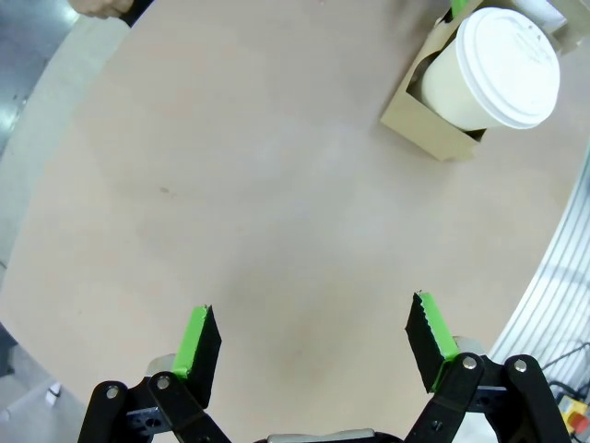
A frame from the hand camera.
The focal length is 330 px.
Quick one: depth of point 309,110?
roughly 34.5 centimetres
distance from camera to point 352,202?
roughly 34.7 centimetres
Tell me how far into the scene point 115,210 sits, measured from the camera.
roughly 34.9 centimetres
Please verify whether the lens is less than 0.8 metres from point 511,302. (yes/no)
yes
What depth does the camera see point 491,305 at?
roughly 35.0 centimetres
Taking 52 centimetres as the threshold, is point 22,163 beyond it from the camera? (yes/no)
yes
